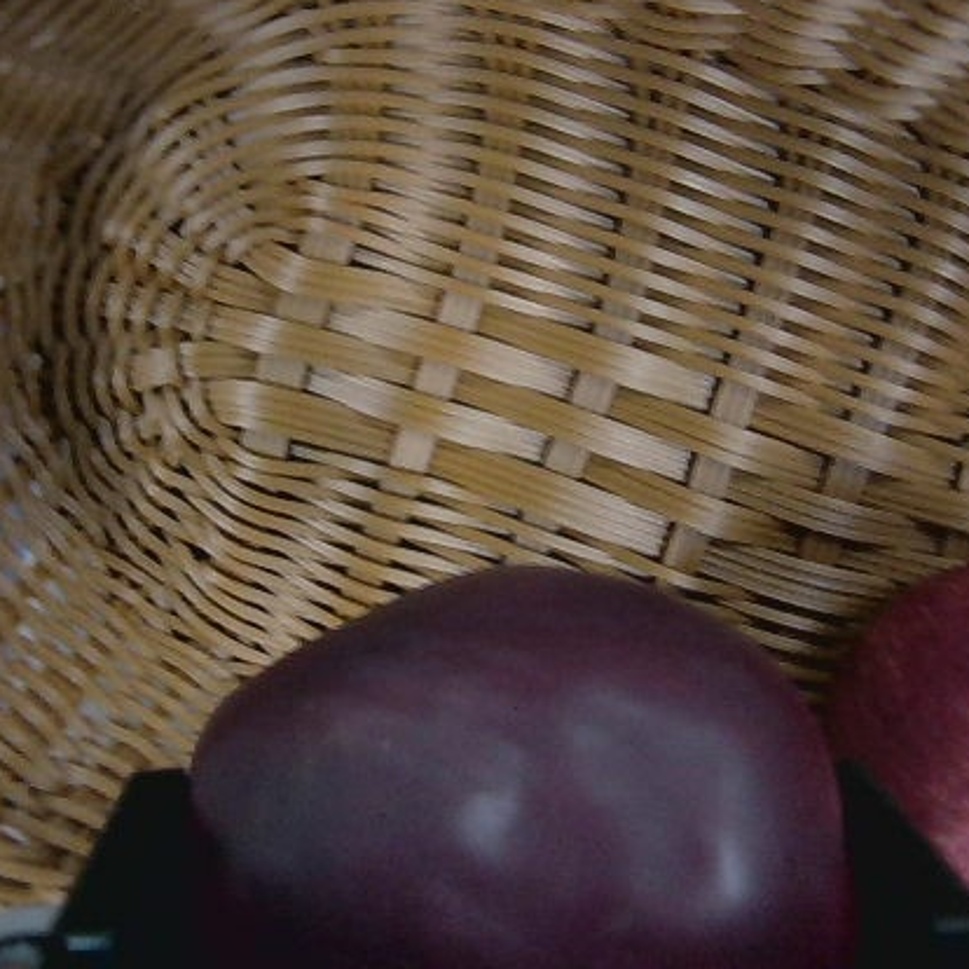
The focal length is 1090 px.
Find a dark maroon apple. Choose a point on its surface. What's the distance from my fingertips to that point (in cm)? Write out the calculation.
Where the fingertips would meet: at (489, 799), depth ~ 16.0 cm
Dark maroon apple: at (532, 768), depth ~ 12.8 cm
Forward = object depth - fingertip depth = 12.8 - 16.0 = -3.2 cm
Right of the fingertips ~ 0.3 cm
Down from the fingertips ~ -1.5 cm
Straight-line distance = sqrt(forward**2 + right**2 + down**2) = sqrt((-3.2)**2 + 0.3**2 + (-1.5)**2) = 3.5 cm
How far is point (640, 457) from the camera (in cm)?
24.3
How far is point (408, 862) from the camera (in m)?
0.13
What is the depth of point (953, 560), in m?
0.24
